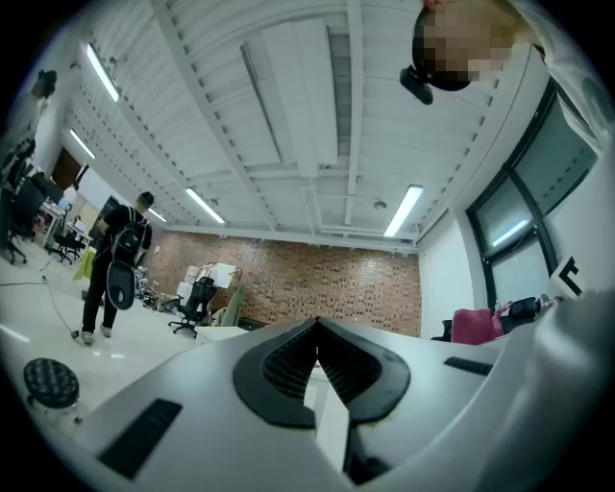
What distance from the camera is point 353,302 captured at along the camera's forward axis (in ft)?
8.43

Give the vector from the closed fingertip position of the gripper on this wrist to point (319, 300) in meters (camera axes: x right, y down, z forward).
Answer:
(0.103, 0.981, 2.554)

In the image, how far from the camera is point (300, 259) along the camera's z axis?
3.09m

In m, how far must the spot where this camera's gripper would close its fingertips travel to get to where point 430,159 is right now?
2.32

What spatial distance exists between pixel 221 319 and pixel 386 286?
3.14m

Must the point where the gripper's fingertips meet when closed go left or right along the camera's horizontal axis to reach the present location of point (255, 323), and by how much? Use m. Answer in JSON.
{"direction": "left", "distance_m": 0.475}

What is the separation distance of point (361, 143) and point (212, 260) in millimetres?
4075

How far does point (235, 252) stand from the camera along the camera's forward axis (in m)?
3.39

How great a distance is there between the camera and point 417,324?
219.0cm

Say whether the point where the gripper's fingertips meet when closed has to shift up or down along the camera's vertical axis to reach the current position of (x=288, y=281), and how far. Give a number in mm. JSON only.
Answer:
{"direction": "down", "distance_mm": 666}

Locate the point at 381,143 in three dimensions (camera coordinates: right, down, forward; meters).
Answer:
(0.817, -1.248, 1.461)

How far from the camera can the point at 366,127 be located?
52.26 inches

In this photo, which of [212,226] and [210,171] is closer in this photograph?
[210,171]

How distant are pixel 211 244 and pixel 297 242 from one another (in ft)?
8.27

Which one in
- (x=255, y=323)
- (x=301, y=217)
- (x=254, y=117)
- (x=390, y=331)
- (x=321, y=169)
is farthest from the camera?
(x=301, y=217)

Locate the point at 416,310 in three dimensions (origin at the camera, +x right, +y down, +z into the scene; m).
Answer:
(1.961, 1.241, 2.302)

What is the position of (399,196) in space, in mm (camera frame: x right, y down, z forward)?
(1400, -813, 2117)

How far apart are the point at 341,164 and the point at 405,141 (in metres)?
0.89

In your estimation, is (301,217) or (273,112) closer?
(273,112)

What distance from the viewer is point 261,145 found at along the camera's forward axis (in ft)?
5.70

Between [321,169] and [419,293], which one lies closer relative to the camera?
[321,169]

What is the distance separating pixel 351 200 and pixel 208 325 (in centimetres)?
333.8

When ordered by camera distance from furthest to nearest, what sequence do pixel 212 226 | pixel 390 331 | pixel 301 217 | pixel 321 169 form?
pixel 212 226 → pixel 301 217 → pixel 390 331 → pixel 321 169

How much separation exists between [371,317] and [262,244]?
281.9 centimetres

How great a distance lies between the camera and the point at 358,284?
2.70 metres

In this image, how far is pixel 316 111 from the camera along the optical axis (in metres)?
1.04

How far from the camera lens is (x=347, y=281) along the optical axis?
276.4 cm
